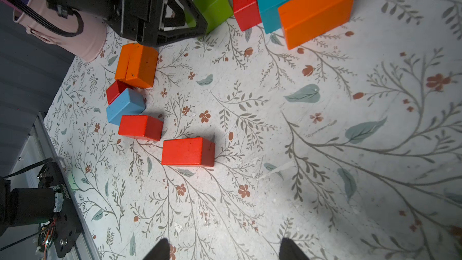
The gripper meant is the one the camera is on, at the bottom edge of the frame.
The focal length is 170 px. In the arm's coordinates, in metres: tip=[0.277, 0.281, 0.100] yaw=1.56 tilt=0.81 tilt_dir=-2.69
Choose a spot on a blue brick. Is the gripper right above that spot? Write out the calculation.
Blue brick: pixel (127, 105)
Spot straight below the gripper: (265, 225)
Offset right in the image ≈ -0.199 m
Offset up in the image ≈ 0.152 m
Image right, in the arm's axes = (cos(yaw), sin(yaw)) = (cos(1.56), sin(1.56)) = (0.011, 1.000)
Image up, in the arm's axes = (-sin(yaw), cos(yaw)) = (-1.000, 0.011)
Move = offset right × image right + offset up × image up = -0.199 × (0.011, 1.000) + 0.152 × (-1.000, 0.011) = (-0.154, -0.197) m
New position = tip + move = (0.277, 0.281) + (-0.154, -0.197) = (0.123, 0.084) m
Distance to move = √((-0.154)² + (-0.197)²) = 0.250 m
Lined up (within 0.02 m)? 0.250 ≥ 0.02, so no
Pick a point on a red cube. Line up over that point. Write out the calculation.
Red cube: pixel (249, 11)
Spot straight below the gripper: (265, 225)
Offset right in the image ≈ -0.002 m
Offset up in the image ≈ 0.222 m
Image right, in the arm's axes = (cos(yaw), sin(yaw)) = (cos(1.56), sin(1.56)) = (0.011, 1.000)
Image up, in the arm's axes = (-sin(yaw), cos(yaw)) = (-1.000, 0.011)
Move = offset right × image right + offset up × image up = -0.002 × (0.011, 1.000) + 0.222 × (-1.000, 0.011) = (-0.222, 0.000) m
New position = tip + move = (0.277, 0.281) + (-0.222, 0.000) = (0.055, 0.281) m
Distance to move = √((-0.222)² + 0.000²) = 0.222 m
Lined up to begin with (within 0.02 m)? 0.222 ≥ 0.02, so no
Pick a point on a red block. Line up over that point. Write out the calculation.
Red block: pixel (184, 152)
Spot straight below the gripper: (265, 225)
Offset right in the image ≈ -0.084 m
Offset up in the image ≈ 0.072 m
Image right, in the arm's axes = (cos(yaw), sin(yaw)) = (cos(1.56), sin(1.56)) = (0.011, 1.000)
Image up, in the arm's axes = (-sin(yaw), cos(yaw)) = (-1.000, 0.011)
Move = offset right × image right + offset up × image up = -0.084 × (0.011, 1.000) + 0.072 × (-1.000, 0.011) = (-0.073, -0.083) m
New position = tip + move = (0.277, 0.281) + (-0.073, -0.083) = (0.204, 0.198) m
Distance to move = √((-0.073)² + (-0.083)²) = 0.111 m
Lined up to begin with (within 0.02 m)? 0.111 ≥ 0.02, so no
